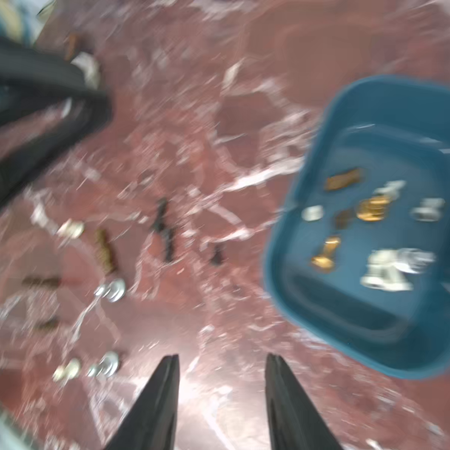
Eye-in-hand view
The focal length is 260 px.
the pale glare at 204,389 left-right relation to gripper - Left
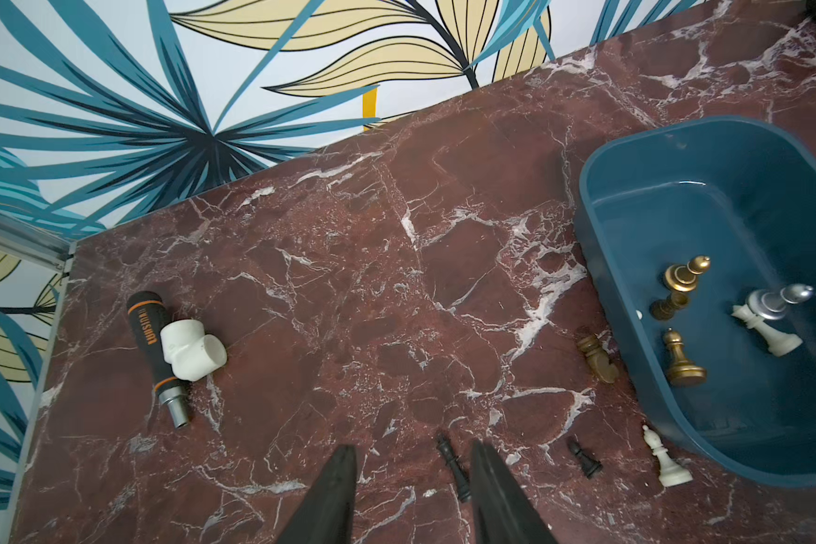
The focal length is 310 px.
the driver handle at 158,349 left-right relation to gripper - Left
